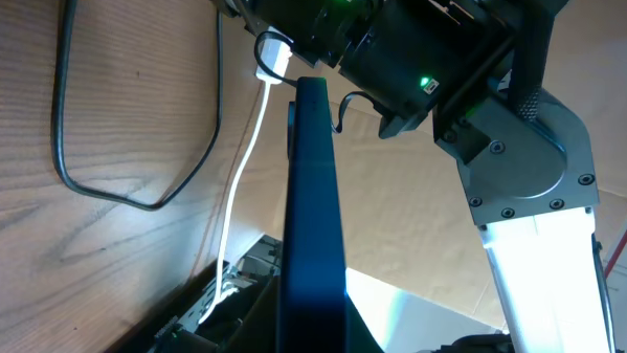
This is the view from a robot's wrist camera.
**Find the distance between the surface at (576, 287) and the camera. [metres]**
0.201 m

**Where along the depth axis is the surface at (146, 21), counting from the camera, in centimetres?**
24.0 cm

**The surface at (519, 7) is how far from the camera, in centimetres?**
15.3 cm

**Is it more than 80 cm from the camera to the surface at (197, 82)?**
No

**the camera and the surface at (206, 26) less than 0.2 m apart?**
No

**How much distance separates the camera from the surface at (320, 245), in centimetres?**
7.0 cm

